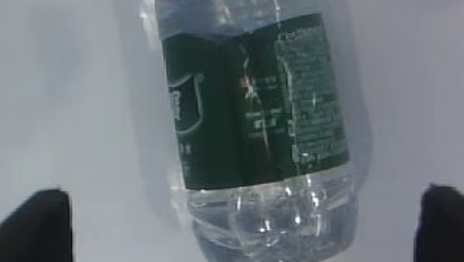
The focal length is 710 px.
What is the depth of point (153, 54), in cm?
29.0
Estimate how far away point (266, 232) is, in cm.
23.2
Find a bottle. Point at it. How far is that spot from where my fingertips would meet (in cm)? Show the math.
Where the fingertips would meet: at (243, 239), depth ~ 12.0 cm
Bottle: at (263, 148), depth ~ 23.0 cm
Forward = object depth - fingertip depth = 23.0 - 12.0 = 11.0 cm
Right of the fingertips ~ 0.9 cm
Down from the fingertips ~ 0.0 cm
Total distance = sqrt(forward**2 + right**2 + down**2) = sqrt(11.0**2 + 0.9**2 + 0.0**2) = 11.0 cm
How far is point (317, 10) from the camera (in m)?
0.249
